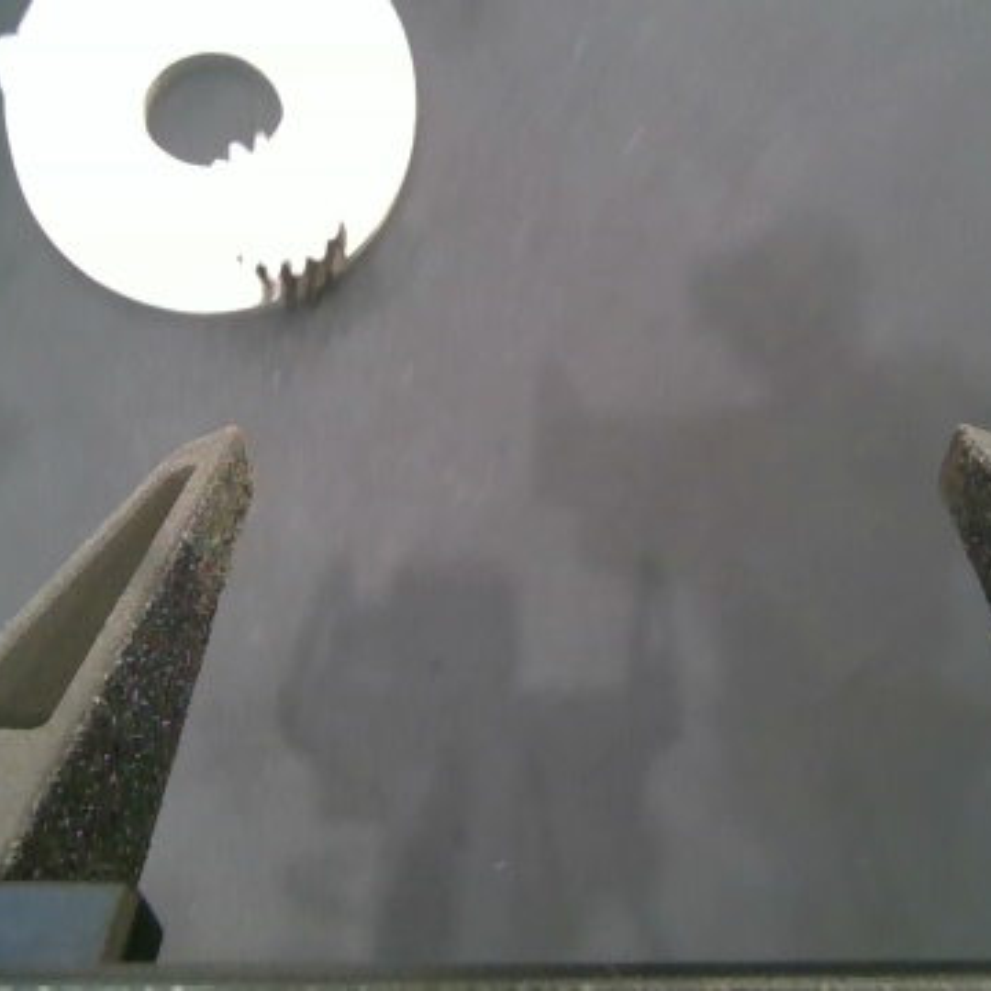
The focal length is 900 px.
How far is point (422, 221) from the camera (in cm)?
31.6
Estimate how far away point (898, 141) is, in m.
0.33
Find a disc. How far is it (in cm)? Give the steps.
Pixel: (210, 111)
Opposite edges: (12, 156), (411, 156)
Size in pixels = 411 - 12 = 399 px
Real size ~ 13.7 cm
Distance from the camera = focal length * real size / size in pixels = 900 * 13.7 / 399 = 30.9 cm
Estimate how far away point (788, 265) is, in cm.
32.1
